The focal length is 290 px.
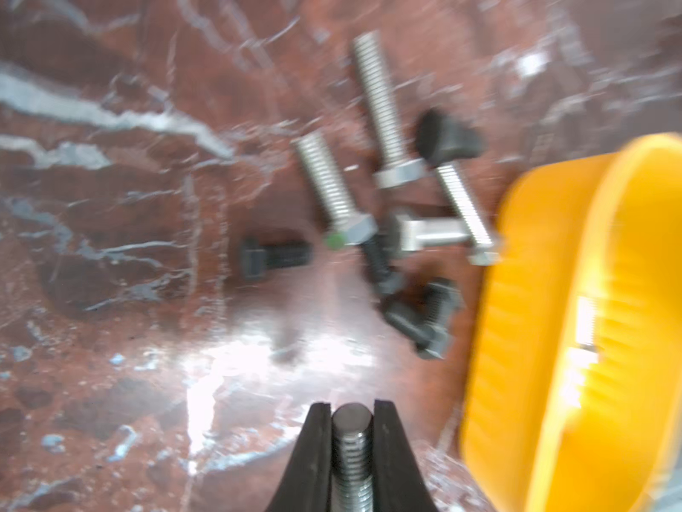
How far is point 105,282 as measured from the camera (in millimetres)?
119

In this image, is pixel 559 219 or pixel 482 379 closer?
pixel 559 219

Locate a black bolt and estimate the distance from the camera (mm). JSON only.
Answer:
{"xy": [275, 260], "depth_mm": 130}

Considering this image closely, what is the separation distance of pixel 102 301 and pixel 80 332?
1.4 centimetres

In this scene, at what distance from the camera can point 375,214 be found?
0.520 ft

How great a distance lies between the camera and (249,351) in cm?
14.5

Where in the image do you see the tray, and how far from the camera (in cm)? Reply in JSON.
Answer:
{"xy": [543, 309], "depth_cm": 14.6}

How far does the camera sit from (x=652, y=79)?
228mm

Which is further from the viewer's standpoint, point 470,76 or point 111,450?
point 470,76

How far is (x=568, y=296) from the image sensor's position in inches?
5.27

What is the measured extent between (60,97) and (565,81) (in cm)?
27.7

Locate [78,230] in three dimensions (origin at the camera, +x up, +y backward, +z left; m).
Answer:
(0.009, -0.113, 0.099)

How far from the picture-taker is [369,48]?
13.0 cm

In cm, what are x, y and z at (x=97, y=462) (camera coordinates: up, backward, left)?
(-8.4, -12.9, 10.5)

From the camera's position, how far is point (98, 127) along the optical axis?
110 millimetres

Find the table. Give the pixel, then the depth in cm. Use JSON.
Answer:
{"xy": [79, 288], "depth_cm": 11.7}

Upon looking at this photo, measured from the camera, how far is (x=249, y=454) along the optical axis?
154 millimetres

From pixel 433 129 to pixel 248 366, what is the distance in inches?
5.71

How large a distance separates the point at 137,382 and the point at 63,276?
0.163 ft

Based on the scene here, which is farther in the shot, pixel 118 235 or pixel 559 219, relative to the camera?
pixel 559 219
